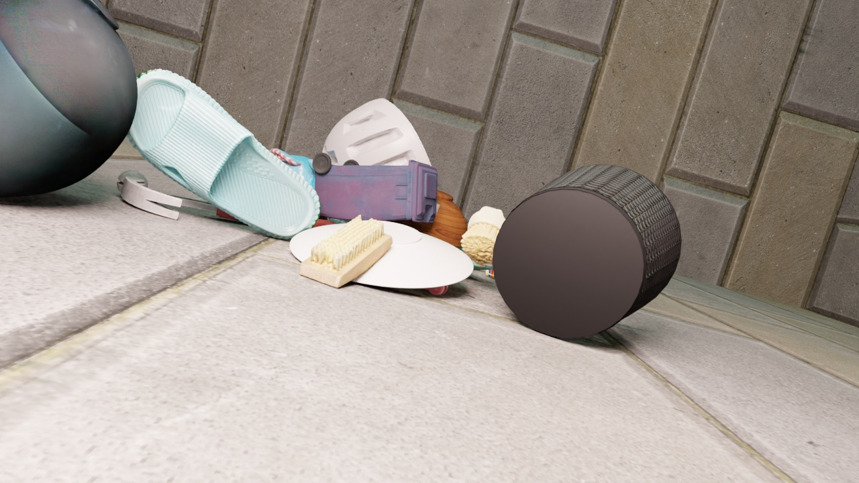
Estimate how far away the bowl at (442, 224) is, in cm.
96.2
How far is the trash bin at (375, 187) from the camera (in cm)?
86.6
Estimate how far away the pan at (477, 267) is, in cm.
117.4
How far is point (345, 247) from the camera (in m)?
0.649
